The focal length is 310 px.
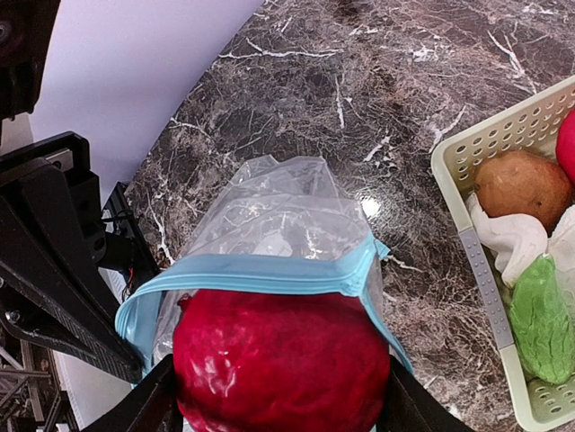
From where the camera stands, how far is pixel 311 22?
1.434 feet

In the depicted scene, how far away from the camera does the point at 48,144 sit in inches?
4.36

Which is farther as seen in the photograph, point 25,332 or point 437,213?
point 437,213

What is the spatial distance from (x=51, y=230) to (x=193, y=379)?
6.6cm

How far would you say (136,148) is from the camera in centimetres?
60.1

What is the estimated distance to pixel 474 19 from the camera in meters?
0.280

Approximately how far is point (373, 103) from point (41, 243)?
345 millimetres

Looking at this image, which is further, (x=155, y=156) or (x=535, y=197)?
(x=155, y=156)

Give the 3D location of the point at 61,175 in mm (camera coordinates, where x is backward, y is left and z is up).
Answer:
(-97, 83, 16)

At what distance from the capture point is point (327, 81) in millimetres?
380

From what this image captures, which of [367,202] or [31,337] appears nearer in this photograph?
[31,337]

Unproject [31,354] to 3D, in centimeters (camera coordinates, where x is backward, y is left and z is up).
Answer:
(-252.5, 287.4, -159.5)

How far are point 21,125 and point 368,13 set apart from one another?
1.493 ft

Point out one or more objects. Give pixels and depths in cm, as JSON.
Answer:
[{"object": "red toy fruit", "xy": [278, 355], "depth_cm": 6.8}]

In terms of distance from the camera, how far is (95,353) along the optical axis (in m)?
0.079

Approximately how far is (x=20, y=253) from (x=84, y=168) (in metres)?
0.070

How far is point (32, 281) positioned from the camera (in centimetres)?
7.0

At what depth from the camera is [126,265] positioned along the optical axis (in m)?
0.478
